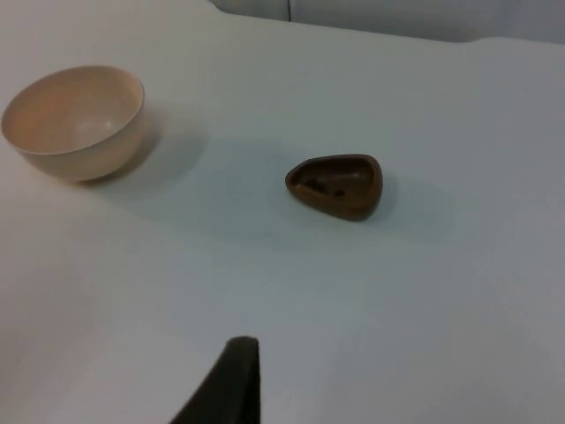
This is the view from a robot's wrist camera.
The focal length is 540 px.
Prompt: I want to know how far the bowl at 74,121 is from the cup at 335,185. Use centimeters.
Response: 30.8

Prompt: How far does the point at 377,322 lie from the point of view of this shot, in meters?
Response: 0.436

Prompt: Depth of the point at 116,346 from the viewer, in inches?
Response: 17.4

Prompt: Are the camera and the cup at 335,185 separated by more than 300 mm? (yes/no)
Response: yes

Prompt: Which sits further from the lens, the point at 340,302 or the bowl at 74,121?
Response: bowl at 74,121

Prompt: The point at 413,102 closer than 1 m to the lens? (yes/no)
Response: yes

